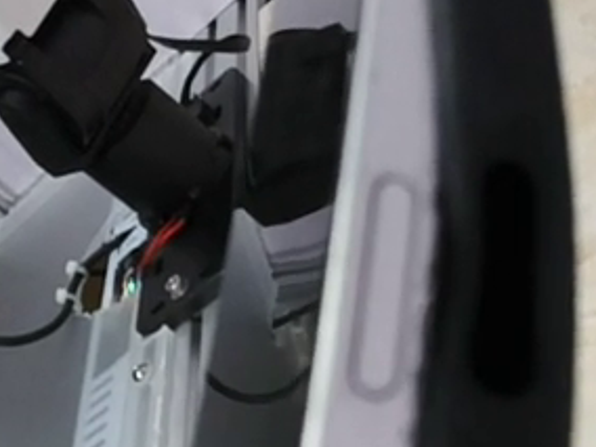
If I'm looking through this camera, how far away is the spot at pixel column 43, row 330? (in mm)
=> 616
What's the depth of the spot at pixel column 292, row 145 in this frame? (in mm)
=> 550
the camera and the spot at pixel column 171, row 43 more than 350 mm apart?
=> Yes
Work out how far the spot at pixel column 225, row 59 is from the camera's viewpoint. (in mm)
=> 714
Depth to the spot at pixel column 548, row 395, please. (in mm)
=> 70
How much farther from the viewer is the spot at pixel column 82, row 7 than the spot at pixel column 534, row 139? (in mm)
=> 434
